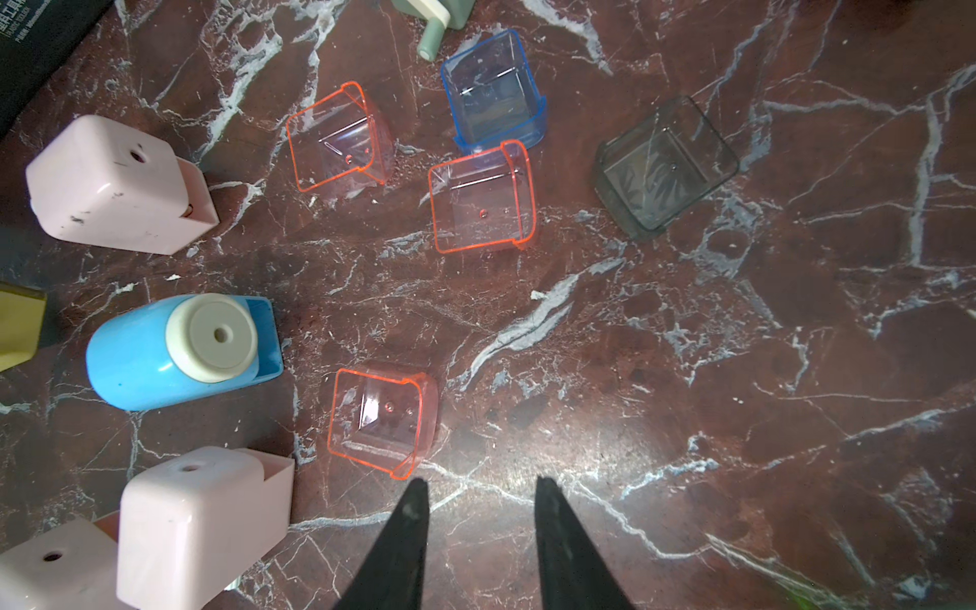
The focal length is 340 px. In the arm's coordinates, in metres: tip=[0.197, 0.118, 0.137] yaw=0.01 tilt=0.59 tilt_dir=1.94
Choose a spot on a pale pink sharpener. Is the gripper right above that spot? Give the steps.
Pale pink sharpener: at (117, 193)
Going straight down, the gripper lands at: (528, 403)
Offset right in the image ≈ -0.240 m
Offset up in the image ≈ 0.118 m
Image right, in the arm's axes = (cos(yaw), sin(yaw)) = (cos(0.01), sin(0.01)) = (1.000, 0.010)
Image up, in the arm's axes = (-sin(yaw), cos(yaw)) = (-0.010, 1.000)
Move = offset right · image right + offset up · image up = -0.240 · (1.000, 0.010) + 0.118 · (-0.010, 1.000) = (-0.241, 0.116) m
Target = tip + move = (0.197, 0.118) + (-0.241, 0.116) = (-0.044, 0.234) m
Distance to move = √((-0.241)² + 0.116²) = 0.267 m
Lined up (within 0.02 m)? 0.267 ≥ 0.02, so no
